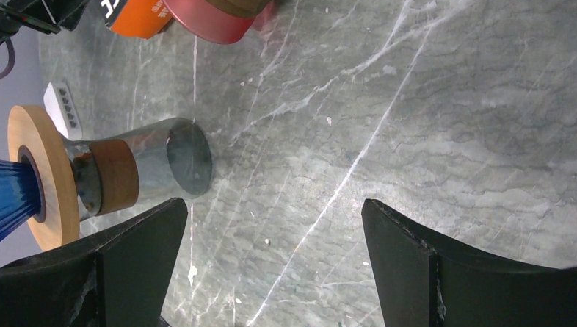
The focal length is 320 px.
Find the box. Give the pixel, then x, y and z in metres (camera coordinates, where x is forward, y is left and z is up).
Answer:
(134, 9), at (0.287, 0.140, 0.140)

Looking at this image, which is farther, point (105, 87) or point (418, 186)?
point (105, 87)

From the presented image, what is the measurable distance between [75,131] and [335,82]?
0.50 metres

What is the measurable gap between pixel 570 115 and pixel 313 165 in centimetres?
15.2

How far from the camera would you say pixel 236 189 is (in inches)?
12.26

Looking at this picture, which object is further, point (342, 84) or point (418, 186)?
point (342, 84)

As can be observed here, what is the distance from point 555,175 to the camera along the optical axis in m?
0.16

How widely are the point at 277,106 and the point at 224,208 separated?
12.8cm

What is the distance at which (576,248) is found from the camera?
0.515 ft

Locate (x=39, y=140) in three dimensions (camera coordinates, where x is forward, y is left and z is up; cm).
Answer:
(21.0, 16.7, 1.5)

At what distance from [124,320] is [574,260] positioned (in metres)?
0.20

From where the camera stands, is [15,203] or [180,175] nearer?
[15,203]

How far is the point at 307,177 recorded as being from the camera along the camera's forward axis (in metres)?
0.25

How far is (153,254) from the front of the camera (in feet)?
0.37

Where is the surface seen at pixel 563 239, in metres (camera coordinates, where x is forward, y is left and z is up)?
(0.160, -0.139, -0.038)

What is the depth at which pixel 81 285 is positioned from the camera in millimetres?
74

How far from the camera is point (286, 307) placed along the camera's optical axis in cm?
29.6

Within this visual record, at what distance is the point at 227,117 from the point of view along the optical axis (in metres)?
0.30
